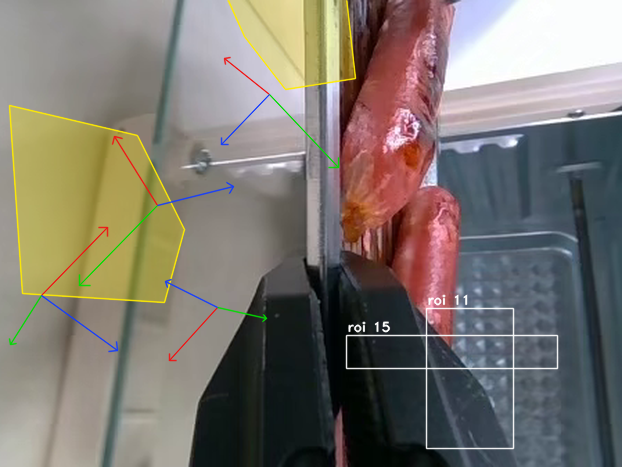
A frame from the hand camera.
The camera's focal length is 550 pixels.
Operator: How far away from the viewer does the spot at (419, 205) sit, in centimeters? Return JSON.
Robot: {"answer_cm": 14.4}
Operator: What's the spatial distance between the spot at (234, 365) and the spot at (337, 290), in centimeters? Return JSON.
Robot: {"answer_cm": 2.4}
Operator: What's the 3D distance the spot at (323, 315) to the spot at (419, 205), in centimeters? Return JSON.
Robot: {"answer_cm": 7.0}
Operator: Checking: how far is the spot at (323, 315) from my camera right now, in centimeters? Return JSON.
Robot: {"answer_cm": 8.3}
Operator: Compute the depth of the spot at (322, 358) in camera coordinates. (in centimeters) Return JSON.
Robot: {"answer_cm": 6.6}
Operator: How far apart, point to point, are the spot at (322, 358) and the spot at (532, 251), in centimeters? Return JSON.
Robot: {"answer_cm": 30.9}
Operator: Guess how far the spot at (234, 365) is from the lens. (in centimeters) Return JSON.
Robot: {"answer_cm": 6.7}
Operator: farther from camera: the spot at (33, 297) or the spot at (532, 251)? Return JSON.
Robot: {"answer": "spot at (532, 251)"}
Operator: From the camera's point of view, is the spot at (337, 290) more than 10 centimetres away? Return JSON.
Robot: {"answer": false}
